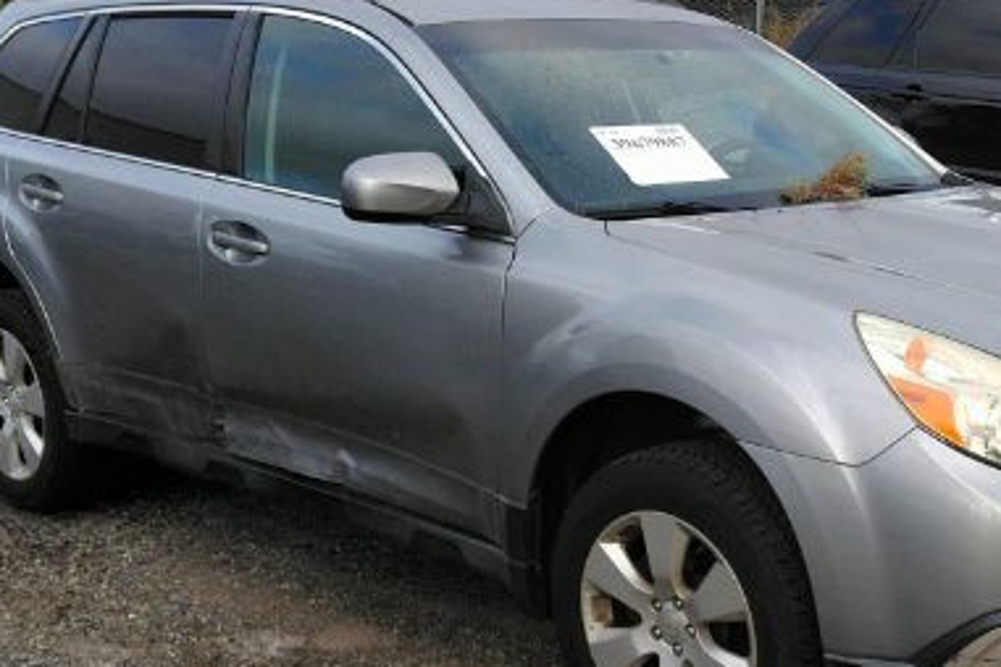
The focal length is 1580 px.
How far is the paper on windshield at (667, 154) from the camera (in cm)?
383.6
